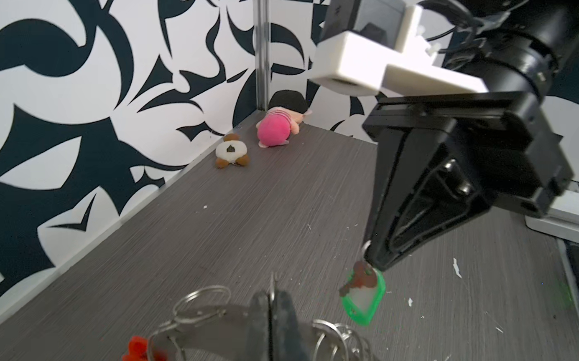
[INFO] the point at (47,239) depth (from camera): 44.8 centimetres
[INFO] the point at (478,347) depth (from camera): 41.9 centimetres
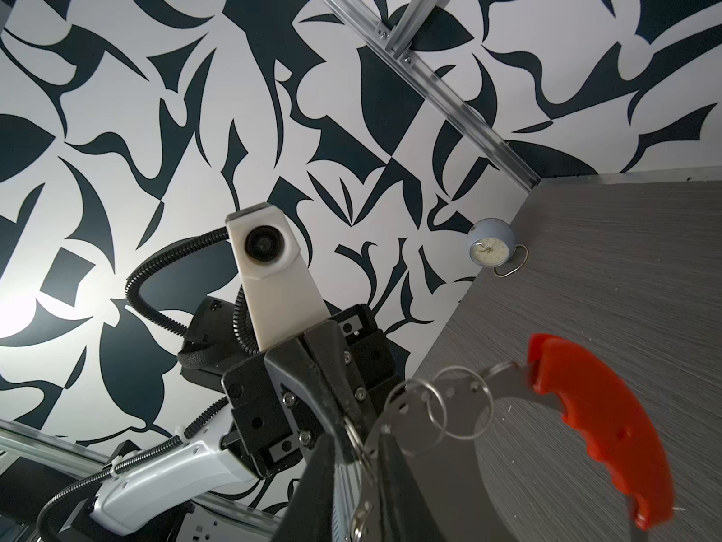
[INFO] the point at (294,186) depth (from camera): 62.9 centimetres
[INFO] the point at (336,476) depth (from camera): 10.1 centimetres
